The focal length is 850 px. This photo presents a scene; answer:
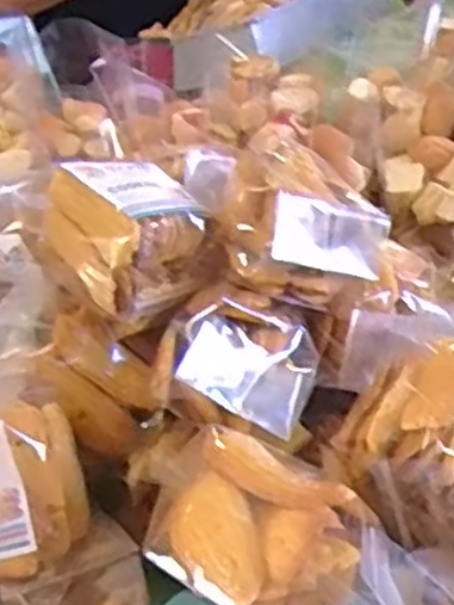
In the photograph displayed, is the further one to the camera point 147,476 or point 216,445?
point 147,476

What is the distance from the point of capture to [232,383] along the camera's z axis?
1.605 feet

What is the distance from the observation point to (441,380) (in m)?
0.484

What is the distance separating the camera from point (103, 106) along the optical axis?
0.764 m

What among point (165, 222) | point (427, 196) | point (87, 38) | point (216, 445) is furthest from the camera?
point (87, 38)

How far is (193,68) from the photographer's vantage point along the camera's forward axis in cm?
111.0

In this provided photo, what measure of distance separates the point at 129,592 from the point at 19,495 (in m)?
0.082

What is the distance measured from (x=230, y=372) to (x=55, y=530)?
0.425 feet

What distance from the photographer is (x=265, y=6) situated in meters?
1.080

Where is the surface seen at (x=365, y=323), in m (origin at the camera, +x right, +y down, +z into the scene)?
(0.087, 0.013, 0.540)

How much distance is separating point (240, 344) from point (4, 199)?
0.211 meters

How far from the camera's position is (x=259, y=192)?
539mm

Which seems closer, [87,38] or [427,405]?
[427,405]

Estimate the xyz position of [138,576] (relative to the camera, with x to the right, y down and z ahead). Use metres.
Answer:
(-0.049, 0.152, 0.488)

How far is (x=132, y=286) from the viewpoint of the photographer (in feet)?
1.656

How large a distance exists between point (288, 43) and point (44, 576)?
0.786 m

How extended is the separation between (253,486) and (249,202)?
0.616 feet

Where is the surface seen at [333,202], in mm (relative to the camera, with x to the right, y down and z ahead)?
(64, -60, 508)

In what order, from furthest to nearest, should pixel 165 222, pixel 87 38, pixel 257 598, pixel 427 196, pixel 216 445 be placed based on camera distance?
1. pixel 87 38
2. pixel 427 196
3. pixel 165 222
4. pixel 216 445
5. pixel 257 598

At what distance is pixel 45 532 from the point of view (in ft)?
1.569

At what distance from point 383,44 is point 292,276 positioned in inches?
29.74

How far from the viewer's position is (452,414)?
0.462m

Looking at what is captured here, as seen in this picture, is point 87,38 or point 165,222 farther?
point 87,38
